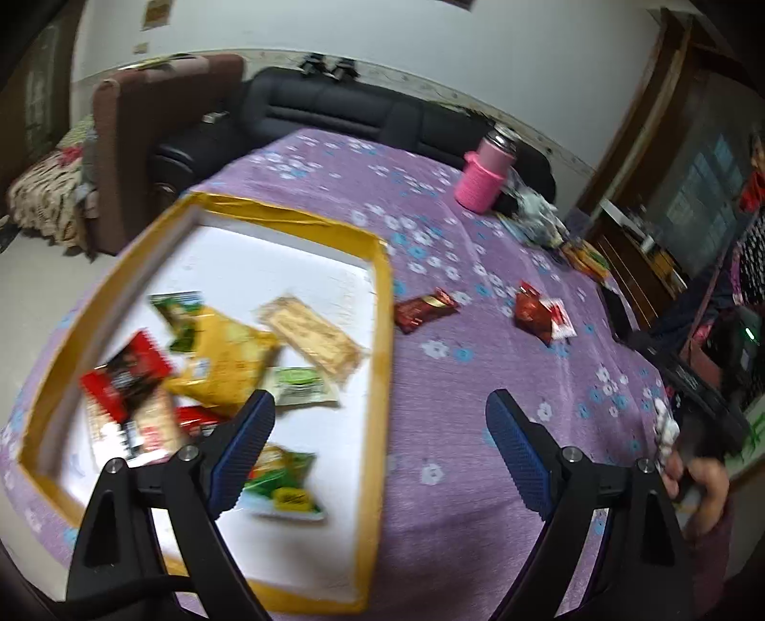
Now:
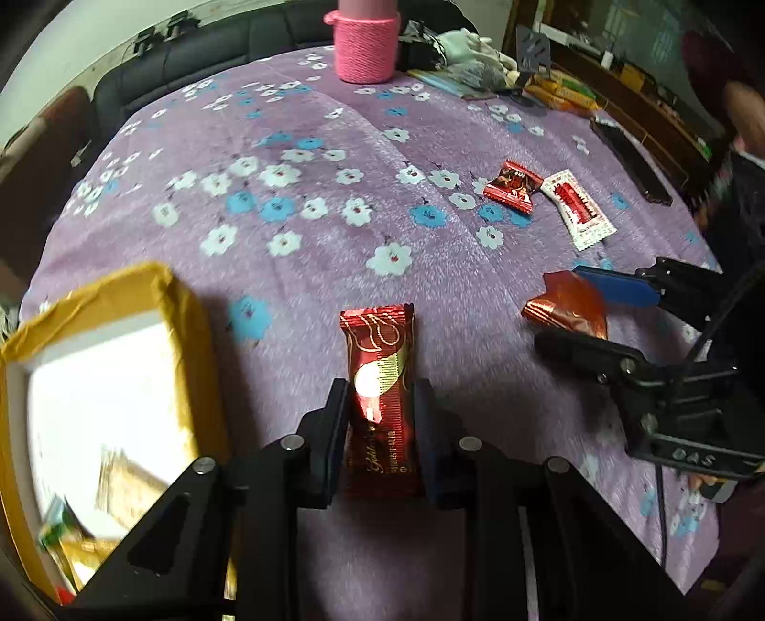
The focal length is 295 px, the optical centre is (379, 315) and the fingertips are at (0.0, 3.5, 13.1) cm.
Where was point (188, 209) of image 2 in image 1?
[373, 224]
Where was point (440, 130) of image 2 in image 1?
[501, 256]
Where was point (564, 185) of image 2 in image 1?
[555, 306]
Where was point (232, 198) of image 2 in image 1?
[397, 234]
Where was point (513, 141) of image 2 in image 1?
[537, 277]
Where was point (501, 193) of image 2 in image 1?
[519, 296]
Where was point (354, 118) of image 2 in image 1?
[460, 229]
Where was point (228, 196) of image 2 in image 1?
[396, 232]
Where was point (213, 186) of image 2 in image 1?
[390, 222]
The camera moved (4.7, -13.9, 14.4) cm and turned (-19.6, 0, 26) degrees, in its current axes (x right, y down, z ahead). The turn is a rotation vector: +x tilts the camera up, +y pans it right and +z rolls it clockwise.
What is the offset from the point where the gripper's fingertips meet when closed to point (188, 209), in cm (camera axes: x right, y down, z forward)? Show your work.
Match in image 1: (373, 224)
Lens distortion: too large to triangulate
Estimated depth ≈ 16.2 cm
Right of the camera ≈ -13.2 cm
Down from the camera ≈ -7.3 cm
From the fingertips = (right, down, depth) − fingertips = (-13.2, -7.3, 16.2) − (0.0, 3.5, 13.1) = (-13.2, -10.8, 3.1) cm
Would closing now pinch that exact spot? no
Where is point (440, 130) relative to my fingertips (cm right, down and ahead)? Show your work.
Match in image 1: (501, 256)
Lens distortion: too large to triangulate
Estimated depth ≈ 22.5 cm
Right of the camera ≈ 5.5 cm
Down from the camera ≈ -16.8 cm
From the fingertips = (right, down, depth) − fingertips = (5.5, -16.8, 22.5) − (0.0, 3.5, 13.1) = (5.5, -20.3, 9.4) cm
Would closing now pinch that exact spot? no
